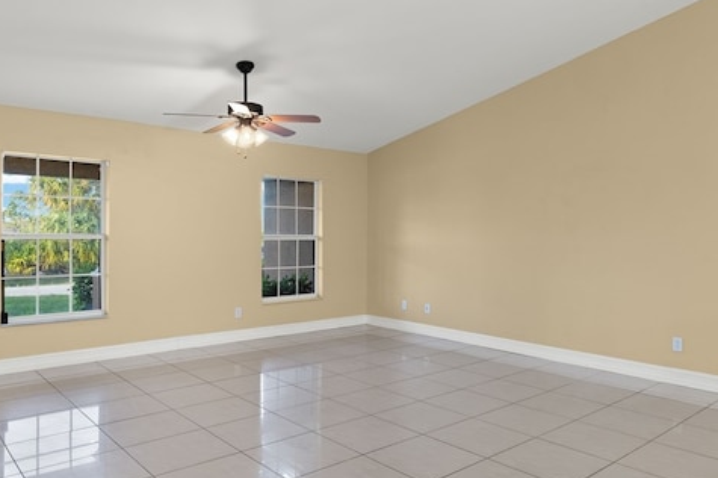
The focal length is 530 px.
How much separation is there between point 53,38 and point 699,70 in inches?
198

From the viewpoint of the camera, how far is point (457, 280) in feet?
20.7

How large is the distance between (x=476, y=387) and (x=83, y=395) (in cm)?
316

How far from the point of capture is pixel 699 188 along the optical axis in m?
4.32

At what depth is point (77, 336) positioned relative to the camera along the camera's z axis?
17.3 ft

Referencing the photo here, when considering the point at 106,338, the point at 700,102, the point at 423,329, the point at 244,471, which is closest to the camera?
the point at 244,471

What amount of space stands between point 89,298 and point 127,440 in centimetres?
285

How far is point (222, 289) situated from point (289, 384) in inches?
81.5

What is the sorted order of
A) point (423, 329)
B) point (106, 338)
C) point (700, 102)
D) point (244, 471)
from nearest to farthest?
point (244, 471) → point (700, 102) → point (106, 338) → point (423, 329)

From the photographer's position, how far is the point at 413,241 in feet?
22.5

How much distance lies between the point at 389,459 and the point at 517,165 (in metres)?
3.68

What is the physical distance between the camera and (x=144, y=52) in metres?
4.16

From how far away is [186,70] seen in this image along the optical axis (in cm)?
454

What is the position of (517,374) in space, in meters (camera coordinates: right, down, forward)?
(1.46, 1.24, 4.83)

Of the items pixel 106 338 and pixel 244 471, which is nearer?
pixel 244 471

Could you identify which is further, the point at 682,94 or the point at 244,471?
the point at 682,94

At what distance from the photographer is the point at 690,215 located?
437 cm

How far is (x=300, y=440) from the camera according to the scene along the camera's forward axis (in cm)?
331

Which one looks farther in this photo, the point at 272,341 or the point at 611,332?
the point at 272,341

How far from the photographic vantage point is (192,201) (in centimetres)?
599

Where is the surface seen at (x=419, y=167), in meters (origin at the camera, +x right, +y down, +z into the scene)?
(0.78, -0.92, 6.78)

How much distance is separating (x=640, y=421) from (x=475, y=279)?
8.82 feet

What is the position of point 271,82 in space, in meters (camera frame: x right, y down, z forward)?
(-0.81, -1.46, 4.98)
